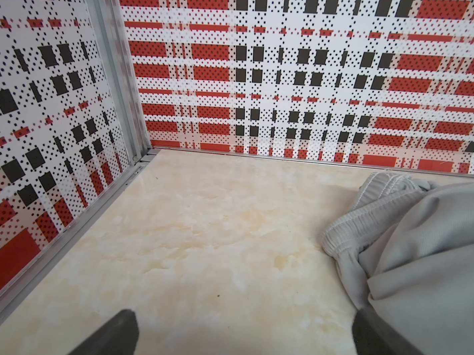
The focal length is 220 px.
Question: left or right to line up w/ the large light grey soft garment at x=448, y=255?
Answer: right

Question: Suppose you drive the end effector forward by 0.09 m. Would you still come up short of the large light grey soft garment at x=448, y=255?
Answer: no

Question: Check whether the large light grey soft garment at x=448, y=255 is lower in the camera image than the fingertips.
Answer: no

